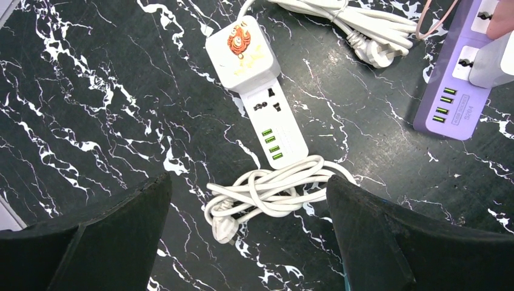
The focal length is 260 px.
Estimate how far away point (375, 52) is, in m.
0.29
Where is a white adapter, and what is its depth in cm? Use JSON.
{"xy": [243, 59], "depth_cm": 25.1}
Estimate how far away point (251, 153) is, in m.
0.35
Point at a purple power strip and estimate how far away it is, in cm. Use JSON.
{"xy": [454, 99], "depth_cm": 27.7}
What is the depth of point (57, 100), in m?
0.40
